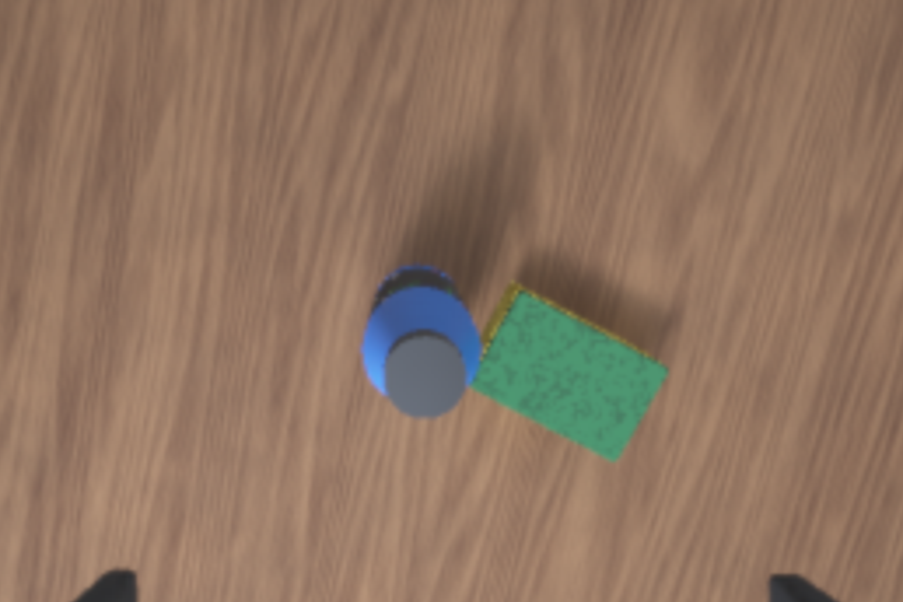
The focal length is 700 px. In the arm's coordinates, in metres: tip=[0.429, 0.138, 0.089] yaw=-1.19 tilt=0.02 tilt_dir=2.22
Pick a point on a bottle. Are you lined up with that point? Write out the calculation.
Bottle: at (421, 355)
Going straight down, the gripper lands at: (424, 359)
Gap right in the picture ≈ -0.001 m
Gap up in the picture ≈ 0.003 m
Picture right, in the arm's axes = (cos(yaw), sin(yaw)) = (cos(-1.19), sin(-1.19)) = (0.372, -0.928)
Picture up, in the arm's axes = (-sin(yaw), cos(yaw)) = (0.928, 0.372)
Move = gap right · picture right + gap up · picture up = -0.001 · (0.372, -0.928) + 0.003 · (0.928, 0.372) = (0.002, 0.002) m
Goal = tip + move = (0.429, 0.138) + (0.002, 0.002) = (0.431, 0.140) m
Length of the move = √(0.002² + 0.002²) = 0.003 m
Lined up (within 0.02 m)? 0.003 < 0.02, so yes
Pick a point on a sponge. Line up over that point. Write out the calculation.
Sponge: at (565, 372)
Going straight down, the gripper lands at: (424, 359)
Gap right in the picture ≈ 0.074 m
Gap up in the picture ≈ -0.031 m
Picture right, in the arm's axes = (cos(yaw), sin(yaw)) = (cos(-1.19), sin(-1.19)) = (0.372, -0.928)
Picture up, in the arm's axes = (-sin(yaw), cos(yaw)) = (0.928, 0.372)
Move = gap right · picture right + gap up · picture up = 0.074 · (0.372, -0.928) + (-0.031) · (0.928, 0.372) = (-0.001, -0.080) m
Goal = tip + move = (0.429, 0.138) + (-0.001, -0.080) = (0.428, 0.058) m
Length of the move = √((-0.001)² + (-0.080)²) = 0.080 m
Lined up before the move (within 0.02 m)? 0.080 ≥ 0.02, so no
